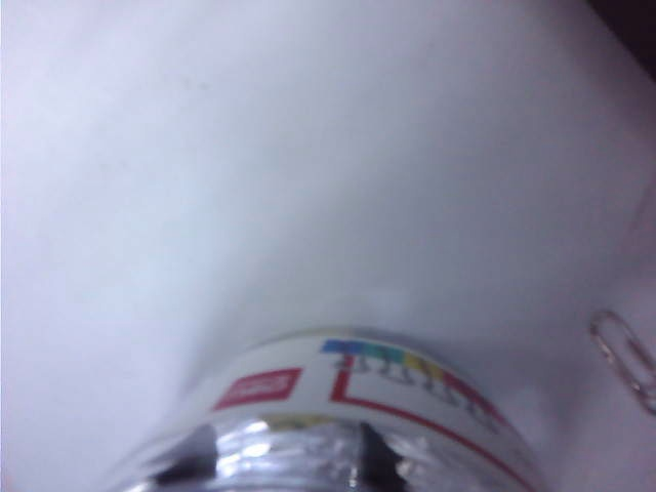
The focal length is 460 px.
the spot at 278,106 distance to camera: 10.7 cm.
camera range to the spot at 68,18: 11.0 cm.
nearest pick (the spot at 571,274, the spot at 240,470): The spot at 240,470.
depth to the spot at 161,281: 11.7 cm.
